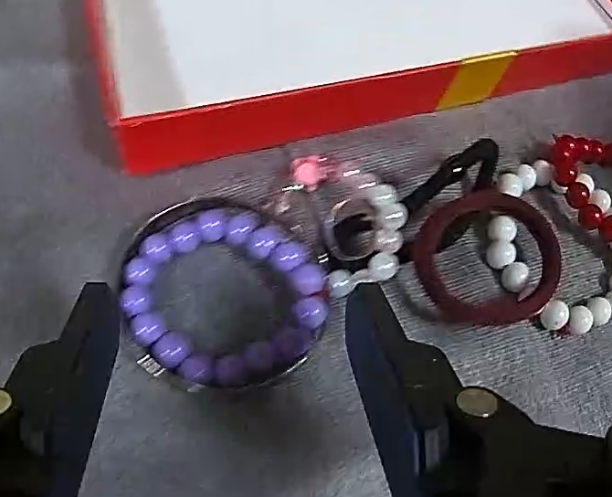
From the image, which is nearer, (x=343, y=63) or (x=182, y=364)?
(x=182, y=364)

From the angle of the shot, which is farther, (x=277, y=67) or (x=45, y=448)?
(x=277, y=67)

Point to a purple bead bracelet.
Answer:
[222, 303]

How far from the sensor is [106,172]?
185 millimetres

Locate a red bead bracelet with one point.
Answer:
(608, 194)

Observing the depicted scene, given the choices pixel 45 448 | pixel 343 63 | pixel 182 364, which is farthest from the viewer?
pixel 343 63

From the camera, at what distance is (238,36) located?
22.1 centimetres

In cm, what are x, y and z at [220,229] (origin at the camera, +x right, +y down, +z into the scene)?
(-2.7, -0.6, 17.4)

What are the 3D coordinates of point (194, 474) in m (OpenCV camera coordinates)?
(-0.028, 0.063, 0.143)

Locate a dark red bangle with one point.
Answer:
[490,258]

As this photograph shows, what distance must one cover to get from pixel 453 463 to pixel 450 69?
0.497ft

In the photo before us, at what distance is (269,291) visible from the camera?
172 mm

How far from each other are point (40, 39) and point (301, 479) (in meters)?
0.20

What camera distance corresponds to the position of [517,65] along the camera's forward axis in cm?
20.5

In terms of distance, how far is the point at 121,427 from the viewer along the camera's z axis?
0.477 ft

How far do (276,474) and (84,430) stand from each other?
7.5 cm

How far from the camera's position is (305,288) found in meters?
0.17

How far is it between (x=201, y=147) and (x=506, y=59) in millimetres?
120

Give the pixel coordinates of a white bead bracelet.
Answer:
(585, 312)

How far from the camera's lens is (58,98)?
0.20 metres

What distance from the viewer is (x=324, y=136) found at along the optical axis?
20.4cm
